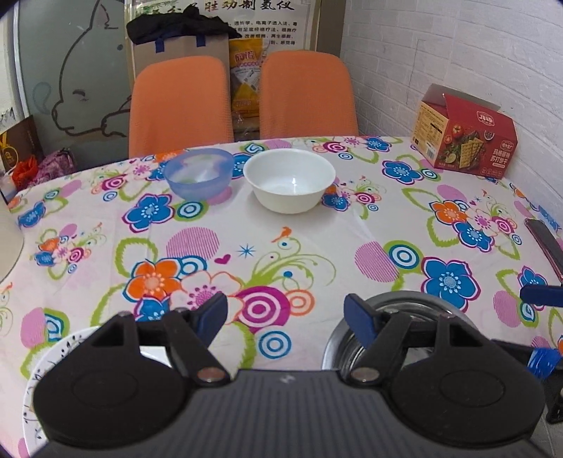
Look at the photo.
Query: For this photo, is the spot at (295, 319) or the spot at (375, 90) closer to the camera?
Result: spot at (295, 319)
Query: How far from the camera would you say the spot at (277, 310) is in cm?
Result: 23.5
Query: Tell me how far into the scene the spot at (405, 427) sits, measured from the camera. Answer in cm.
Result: 4.0
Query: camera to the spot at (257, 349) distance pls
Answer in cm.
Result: 20.5
